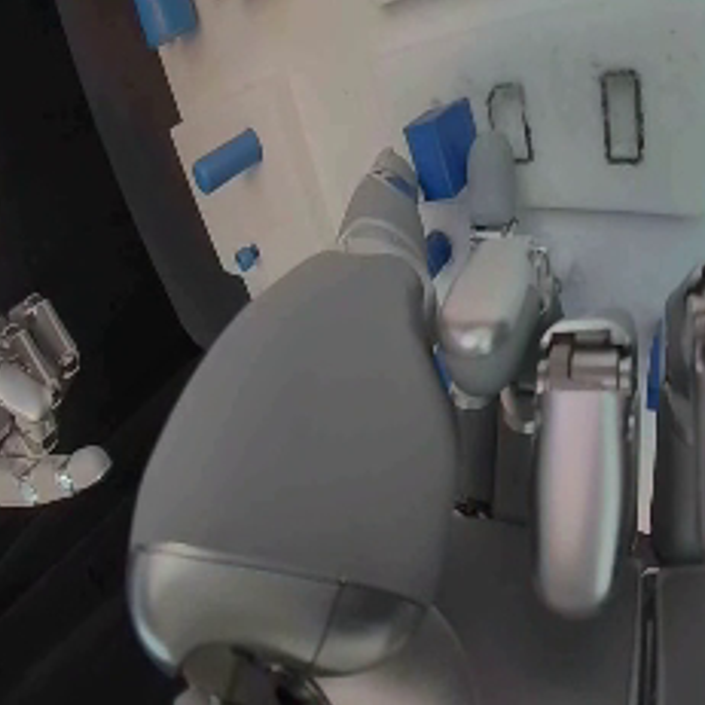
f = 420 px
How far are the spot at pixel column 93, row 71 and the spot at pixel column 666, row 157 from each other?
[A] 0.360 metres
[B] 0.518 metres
[B]
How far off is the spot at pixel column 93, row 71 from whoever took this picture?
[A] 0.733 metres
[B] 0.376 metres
[B]
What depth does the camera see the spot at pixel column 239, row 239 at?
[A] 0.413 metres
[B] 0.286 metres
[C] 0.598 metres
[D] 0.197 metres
[B]
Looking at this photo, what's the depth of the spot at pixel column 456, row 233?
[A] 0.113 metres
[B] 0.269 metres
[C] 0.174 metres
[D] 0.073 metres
[C]
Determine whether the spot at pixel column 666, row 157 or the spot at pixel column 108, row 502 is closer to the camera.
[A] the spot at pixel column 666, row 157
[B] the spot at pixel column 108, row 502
[A]
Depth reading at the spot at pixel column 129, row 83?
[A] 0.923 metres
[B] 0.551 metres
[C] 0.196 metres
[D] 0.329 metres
[D]
